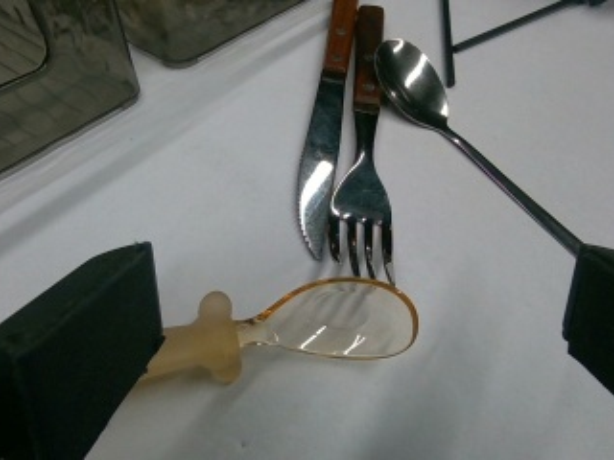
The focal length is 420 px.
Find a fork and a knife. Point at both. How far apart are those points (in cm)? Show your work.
Fork: pixel (359, 202), depth ≈ 16.4 cm
Knife: pixel (319, 152), depth ≈ 17.8 cm
Difference in the image plane ≈ 2.7 cm
Depth difference = 17.8 - 16.4 = 1.4 cm
Total distance = sqrt(difference in the image plane^2 + depth difference^2) = sqrt(2.7^2 + 1.4^2) = 3.0 cm
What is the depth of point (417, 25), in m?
0.264
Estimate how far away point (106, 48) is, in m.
0.167
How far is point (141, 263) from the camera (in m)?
0.075
